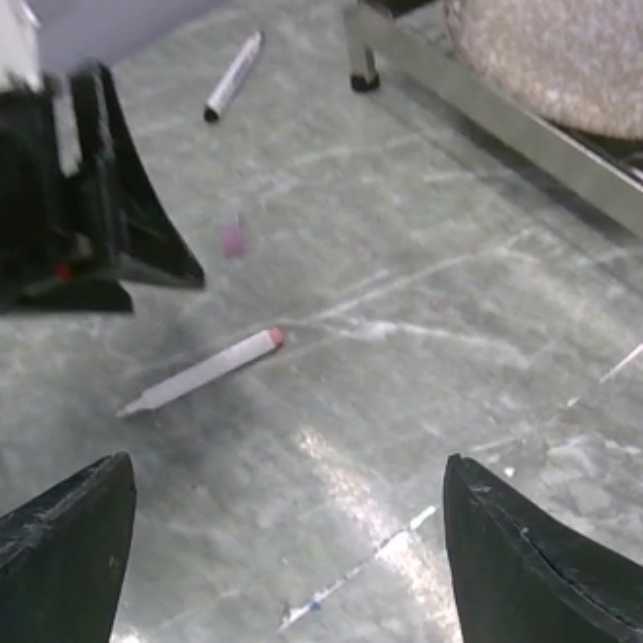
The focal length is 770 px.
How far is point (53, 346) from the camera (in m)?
0.519
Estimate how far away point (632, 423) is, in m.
0.413
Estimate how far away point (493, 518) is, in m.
0.110
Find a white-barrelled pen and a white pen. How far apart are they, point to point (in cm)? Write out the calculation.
White-barrelled pen: at (268, 341), depth ≈ 48.4 cm
White pen: at (251, 51), depth ≈ 64.6 cm
Offset across the image ≈ 25.4 cm
Depth offset = 64.6 − 48.4 = 16.2 cm
Distance = √(offset across the image² + depth offset²) = √(25.4² + 16.2²) = 30.1 cm
